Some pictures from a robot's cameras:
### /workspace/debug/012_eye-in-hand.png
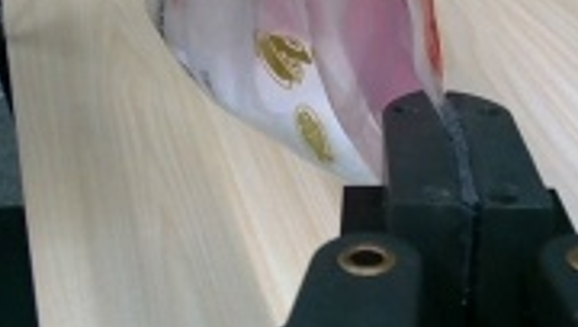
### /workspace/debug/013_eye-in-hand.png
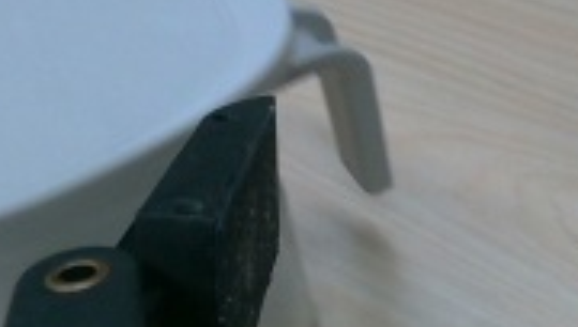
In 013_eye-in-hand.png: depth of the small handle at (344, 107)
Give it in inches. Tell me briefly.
7.5 inches, roughly.
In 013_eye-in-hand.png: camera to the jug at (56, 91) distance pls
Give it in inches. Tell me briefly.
Around 5.5 inches.
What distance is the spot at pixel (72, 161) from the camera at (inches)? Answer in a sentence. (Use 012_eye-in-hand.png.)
The camera is 15.9 inches from the spot at pixel (72, 161).
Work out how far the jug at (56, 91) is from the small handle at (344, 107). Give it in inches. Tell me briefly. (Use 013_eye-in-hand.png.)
Around 3.0 inches, point to point.
